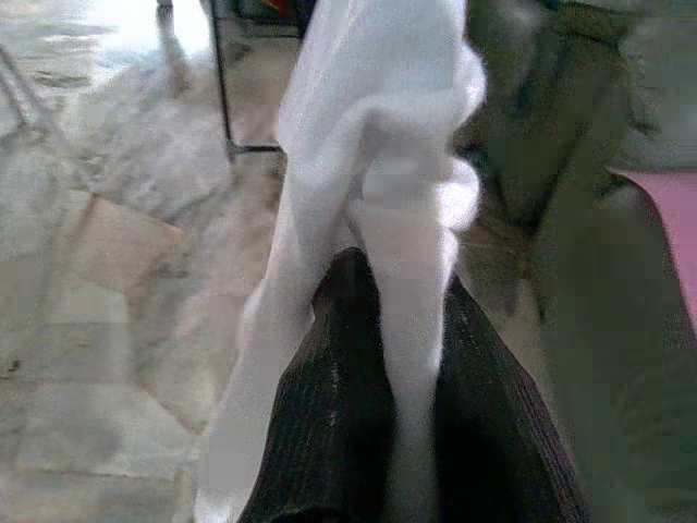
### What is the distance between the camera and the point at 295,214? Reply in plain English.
Along the camera's viewing axis, the point at 295,214 is 3.3 inches out.

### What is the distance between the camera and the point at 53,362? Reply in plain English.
Along the camera's viewing axis, the point at 53,362 is 32.9 inches out.

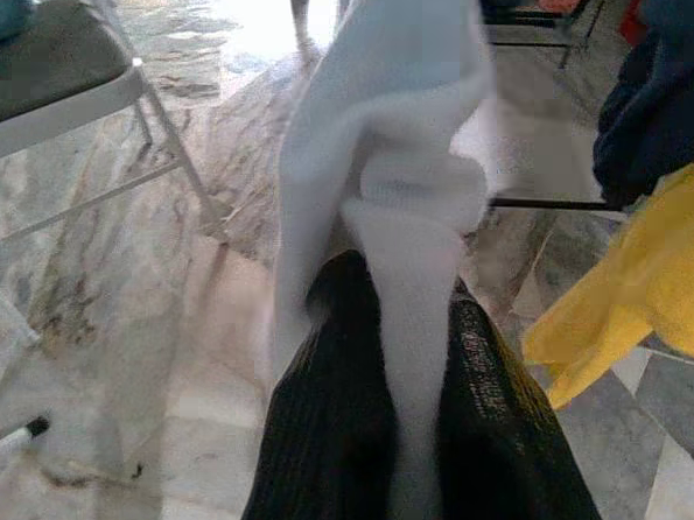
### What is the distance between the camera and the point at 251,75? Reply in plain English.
Along the camera's viewing axis, the point at 251,75 is 52.1 inches out.

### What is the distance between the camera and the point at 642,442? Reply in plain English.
Along the camera's viewing axis, the point at 642,442 is 29.4 inches out.

